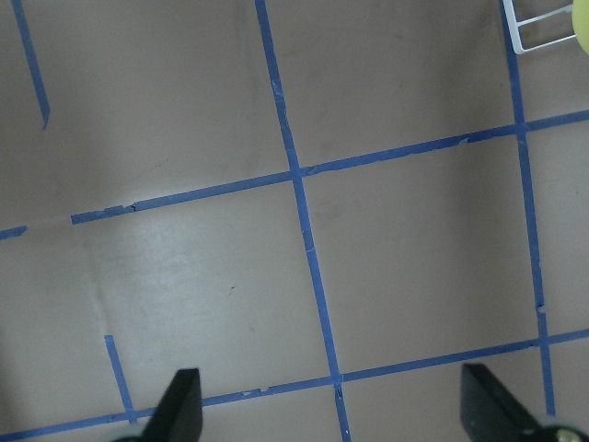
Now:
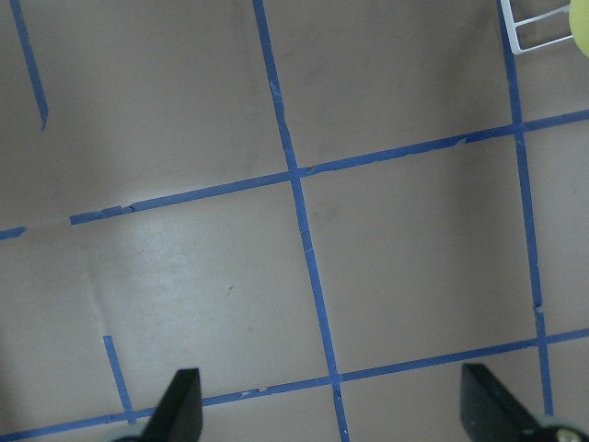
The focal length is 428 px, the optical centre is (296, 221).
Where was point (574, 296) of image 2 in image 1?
[576, 296]
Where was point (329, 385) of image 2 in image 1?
[331, 385]
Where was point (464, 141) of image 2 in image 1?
[466, 141]
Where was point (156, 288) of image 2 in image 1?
[158, 288]
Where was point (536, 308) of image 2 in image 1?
[537, 309]
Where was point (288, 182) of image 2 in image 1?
[290, 182]
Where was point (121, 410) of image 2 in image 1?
[122, 410]
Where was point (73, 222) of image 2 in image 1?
[74, 221]
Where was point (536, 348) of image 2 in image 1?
[537, 348]
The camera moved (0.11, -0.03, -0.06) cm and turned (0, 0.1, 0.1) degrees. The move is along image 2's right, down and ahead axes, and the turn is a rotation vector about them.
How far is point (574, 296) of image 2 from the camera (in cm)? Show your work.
Match in image 1: (576, 296)
Lens distortion: small
Without the rotation = (576, 296) rotated by (0, -0.1, -0.1) degrees = (575, 295)
Shift in x = 575 - 574 = 1 px, too small to triangulate
Depth by eye ≈ 47.3 cm
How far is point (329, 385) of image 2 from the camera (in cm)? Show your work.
Match in image 1: (331, 385)
Lens distortion: small
Without the rotation = (331, 385) rotated by (0, -0.1, -0.1) degrees = (331, 385)
Shift in x = 331 - 329 = 2 px, too small to triangulate
Depth by eye ≈ 49.6 cm
